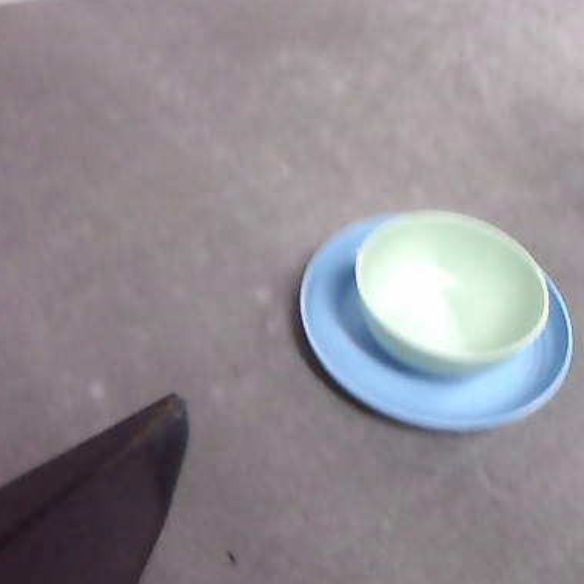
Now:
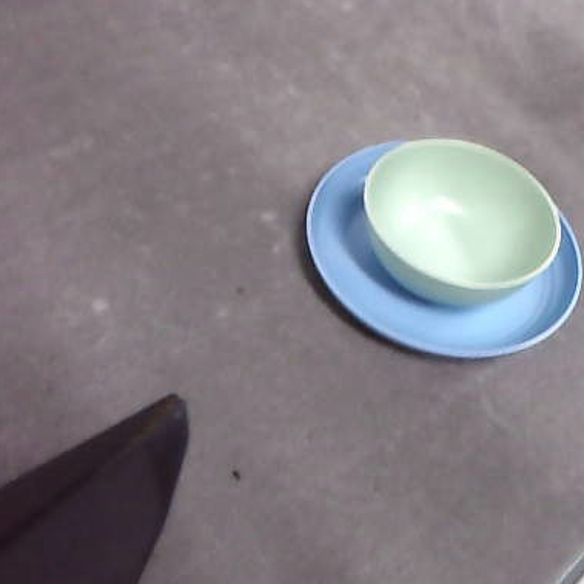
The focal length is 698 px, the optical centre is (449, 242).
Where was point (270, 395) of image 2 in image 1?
[265, 475]
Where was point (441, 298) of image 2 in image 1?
[433, 369]
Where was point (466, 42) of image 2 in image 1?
[452, 116]
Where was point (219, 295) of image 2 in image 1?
[214, 375]
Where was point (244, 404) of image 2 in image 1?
[239, 485]
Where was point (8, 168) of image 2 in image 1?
[9, 259]
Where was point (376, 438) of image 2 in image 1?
[372, 515]
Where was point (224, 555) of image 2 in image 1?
out of view
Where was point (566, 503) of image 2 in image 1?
[565, 574]
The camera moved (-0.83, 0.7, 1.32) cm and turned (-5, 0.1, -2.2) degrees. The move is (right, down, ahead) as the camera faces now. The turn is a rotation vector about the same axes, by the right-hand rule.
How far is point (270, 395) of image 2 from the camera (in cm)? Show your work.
Same point in image 1: (265, 475)
Lens distortion: small
Without the rotation = (265, 475) rotated by (5, -0.1, 2.2) degrees = (261, 402)
Parallax in x = 261 - 270 = -9 px, too small to triangulate
Estimated depth: about 40.6 cm
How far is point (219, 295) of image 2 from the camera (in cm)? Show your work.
Same point in image 1: (214, 375)
Lens distortion: small
Without the rotation = (214, 375) rotated by (5, -0.1, 2.2) degrees = (212, 304)
Parallax in y = 304 - 295 = 9 px, too small to triangulate
Estimated depth: about 44.3 cm
